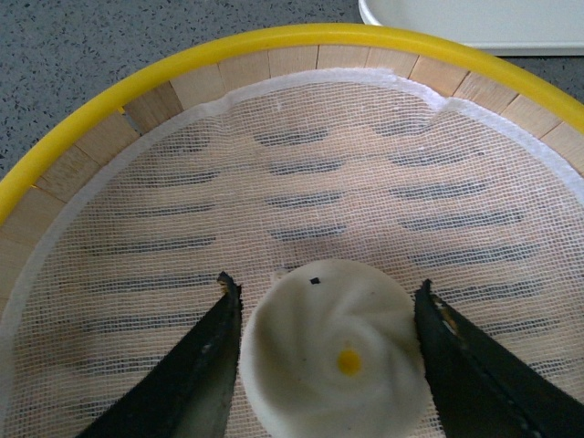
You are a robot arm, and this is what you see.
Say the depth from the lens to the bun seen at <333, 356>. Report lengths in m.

0.089 metres

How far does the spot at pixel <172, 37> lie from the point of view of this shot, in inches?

7.8 inches

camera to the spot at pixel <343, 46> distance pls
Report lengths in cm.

12.2 centimetres

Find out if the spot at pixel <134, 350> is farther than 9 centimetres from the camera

yes

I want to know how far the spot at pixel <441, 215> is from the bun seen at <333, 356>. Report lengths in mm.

75 millimetres

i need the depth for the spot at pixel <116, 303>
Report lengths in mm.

124 millimetres

